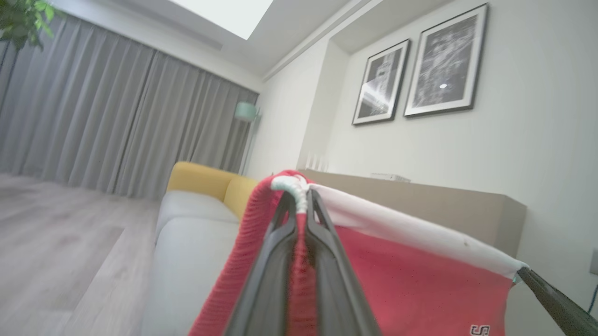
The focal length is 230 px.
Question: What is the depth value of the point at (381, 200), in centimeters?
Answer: The camera is 116.8 cm from the point at (381, 200).

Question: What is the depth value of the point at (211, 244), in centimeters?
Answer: The camera is 108.3 cm from the point at (211, 244).

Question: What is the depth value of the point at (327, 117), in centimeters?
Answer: The camera is 222.4 cm from the point at (327, 117).

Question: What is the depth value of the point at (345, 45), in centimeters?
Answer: The camera is 217.3 cm from the point at (345, 45).

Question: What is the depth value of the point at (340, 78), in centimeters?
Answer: The camera is 226.0 cm from the point at (340, 78).

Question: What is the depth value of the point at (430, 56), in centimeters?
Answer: The camera is 146.6 cm from the point at (430, 56).

